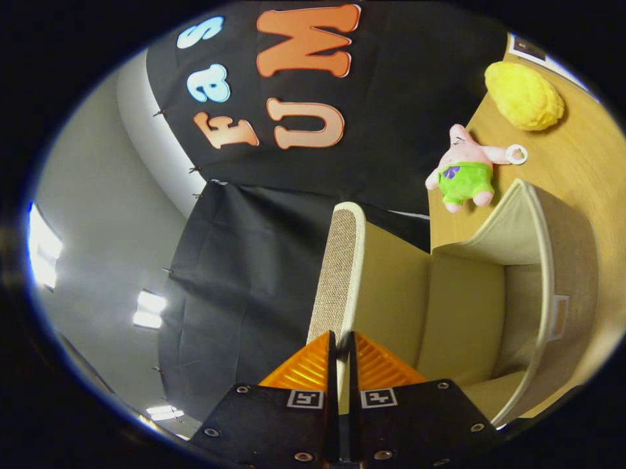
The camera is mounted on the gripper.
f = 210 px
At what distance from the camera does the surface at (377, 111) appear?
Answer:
Around 57.1 centimeters.
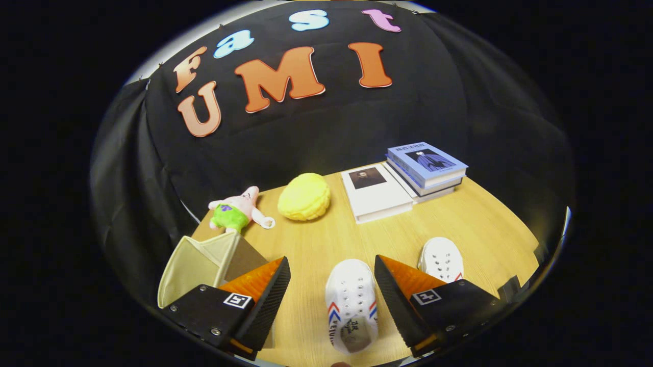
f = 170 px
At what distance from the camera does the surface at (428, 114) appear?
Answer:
Around 63.7 centimeters.
